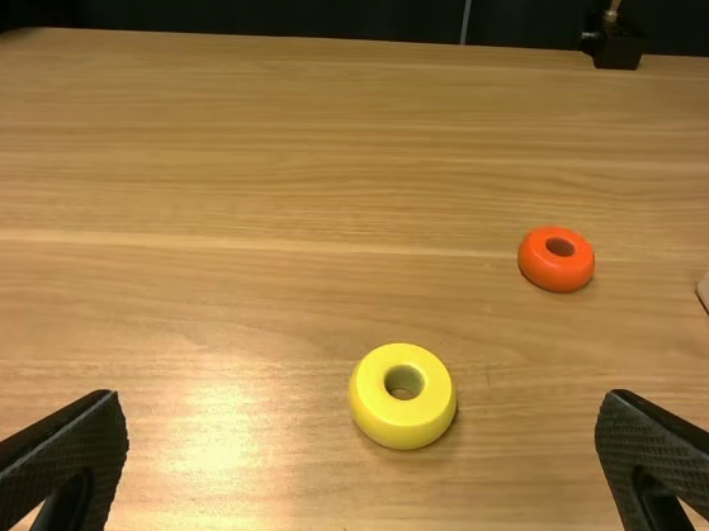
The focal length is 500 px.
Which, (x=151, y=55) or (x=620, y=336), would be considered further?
(x=151, y=55)

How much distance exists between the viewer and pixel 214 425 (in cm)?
22.6

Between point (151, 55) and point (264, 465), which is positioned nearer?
point (264, 465)

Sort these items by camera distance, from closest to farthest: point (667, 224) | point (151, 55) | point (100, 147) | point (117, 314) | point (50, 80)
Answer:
point (117, 314)
point (667, 224)
point (100, 147)
point (50, 80)
point (151, 55)

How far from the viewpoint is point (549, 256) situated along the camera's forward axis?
0.935 ft

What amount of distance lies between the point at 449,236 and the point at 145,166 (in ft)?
0.760

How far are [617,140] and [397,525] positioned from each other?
37.0 centimetres

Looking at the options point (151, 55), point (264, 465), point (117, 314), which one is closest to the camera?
point (264, 465)

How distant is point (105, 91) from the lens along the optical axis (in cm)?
45.6

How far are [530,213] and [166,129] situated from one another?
0.976 feet

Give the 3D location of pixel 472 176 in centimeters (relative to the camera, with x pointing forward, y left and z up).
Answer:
(37.4, -8.9, 6.7)

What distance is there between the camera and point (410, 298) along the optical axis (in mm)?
284

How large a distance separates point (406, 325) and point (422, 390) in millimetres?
56

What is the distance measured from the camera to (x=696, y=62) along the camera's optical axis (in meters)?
0.550

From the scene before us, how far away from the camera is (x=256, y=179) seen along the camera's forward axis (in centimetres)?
36.3

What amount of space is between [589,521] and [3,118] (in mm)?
504

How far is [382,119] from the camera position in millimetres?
432

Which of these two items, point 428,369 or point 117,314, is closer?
point 428,369

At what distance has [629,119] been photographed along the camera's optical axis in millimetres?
448

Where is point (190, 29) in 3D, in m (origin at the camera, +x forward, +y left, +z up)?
(0.575, 0.193, 0.279)

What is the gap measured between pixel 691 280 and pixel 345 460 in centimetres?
23.9

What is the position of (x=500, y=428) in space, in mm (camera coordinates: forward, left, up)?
(229, -67, -75)

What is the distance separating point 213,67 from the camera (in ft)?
1.640
